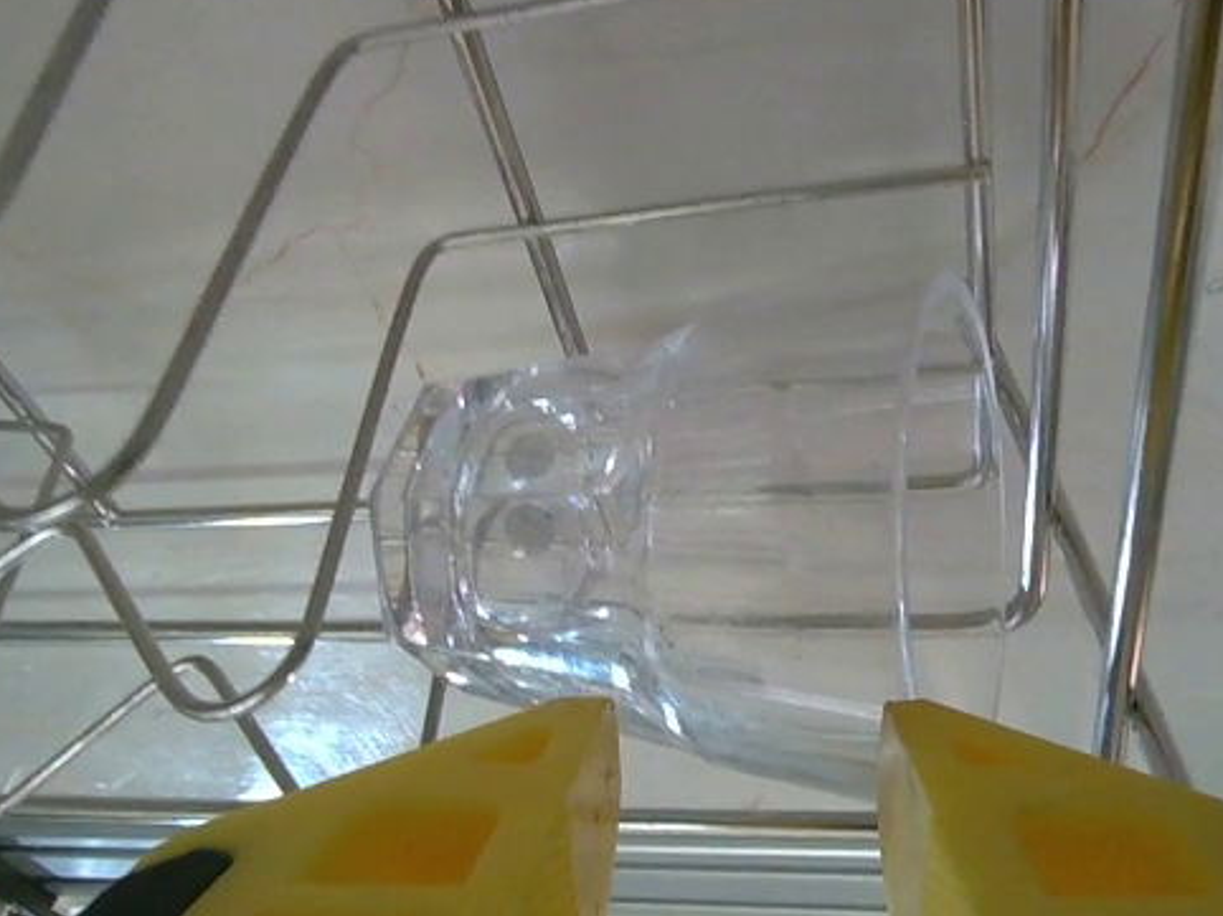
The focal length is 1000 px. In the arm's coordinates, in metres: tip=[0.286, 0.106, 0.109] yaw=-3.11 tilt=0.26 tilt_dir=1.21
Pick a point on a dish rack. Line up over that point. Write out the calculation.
Dish rack: pixel (72, 513)
Spot straight below the gripper: (809, 218)
Offset right in the picture ≈ -0.181 m
Offset up in the picture ≈ -0.097 m
Picture right, in the arm's axes = (cos(yaw), sin(yaw)) = (cos(-3.11), sin(-3.11)) = (-1.000, -0.032)
Picture up, in the arm's axes = (-sin(yaw), cos(yaw)) = (0.032, -1.000)
Move = offset right × picture right + offset up × picture up = -0.181 × (-1.000, -0.032) + (-0.097) × (0.032, -1.000) = (0.178, 0.103) m
Goal = tip + move = (0.286, 0.106) + (0.178, 0.103) = (0.464, 0.209) m
Distance to move = √(0.178² + 0.103²) = 0.206 m
Lined up before moving (within 0.02 m)? 0.206 ≥ 0.02, so no
